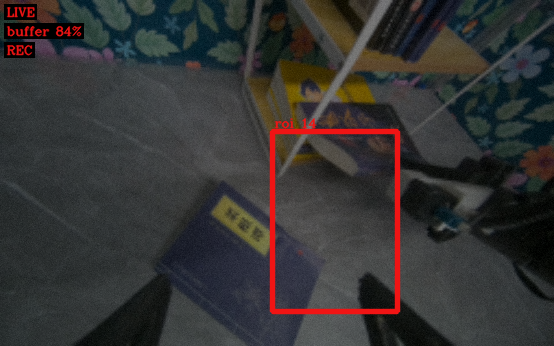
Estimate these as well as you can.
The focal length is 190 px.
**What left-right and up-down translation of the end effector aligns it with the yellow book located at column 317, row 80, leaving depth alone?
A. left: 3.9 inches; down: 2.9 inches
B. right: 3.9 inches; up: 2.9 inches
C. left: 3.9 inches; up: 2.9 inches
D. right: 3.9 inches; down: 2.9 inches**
B

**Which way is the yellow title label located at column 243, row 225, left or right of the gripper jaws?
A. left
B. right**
A

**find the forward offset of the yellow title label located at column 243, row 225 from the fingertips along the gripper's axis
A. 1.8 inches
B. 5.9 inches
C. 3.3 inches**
B

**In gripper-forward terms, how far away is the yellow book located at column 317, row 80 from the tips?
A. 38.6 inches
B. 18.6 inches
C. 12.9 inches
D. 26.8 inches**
C

